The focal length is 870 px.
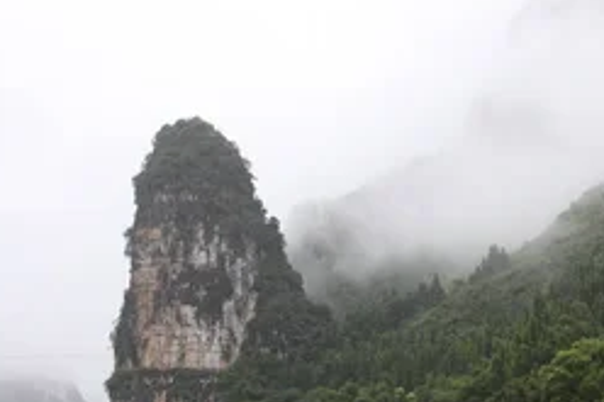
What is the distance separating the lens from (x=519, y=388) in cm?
6432

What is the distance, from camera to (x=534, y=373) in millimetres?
64543

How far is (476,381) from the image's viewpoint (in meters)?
70.5

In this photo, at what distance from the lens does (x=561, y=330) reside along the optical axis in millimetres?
71010

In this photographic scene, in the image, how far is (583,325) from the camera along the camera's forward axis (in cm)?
7223

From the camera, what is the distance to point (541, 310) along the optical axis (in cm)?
7820

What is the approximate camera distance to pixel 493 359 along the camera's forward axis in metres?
71.6
